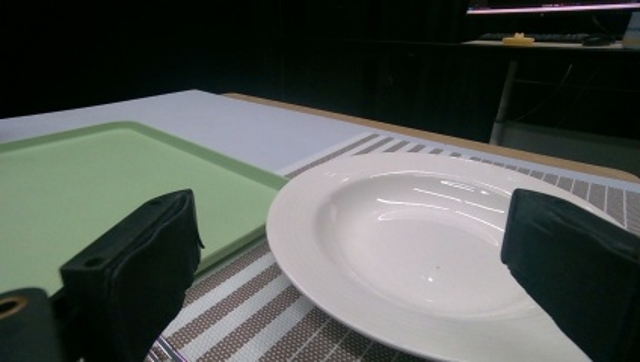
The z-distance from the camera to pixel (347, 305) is 14.6 cm.
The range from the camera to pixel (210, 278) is 20.5 cm.
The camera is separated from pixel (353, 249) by 21.7 cm.
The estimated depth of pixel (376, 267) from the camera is 20.4 cm.
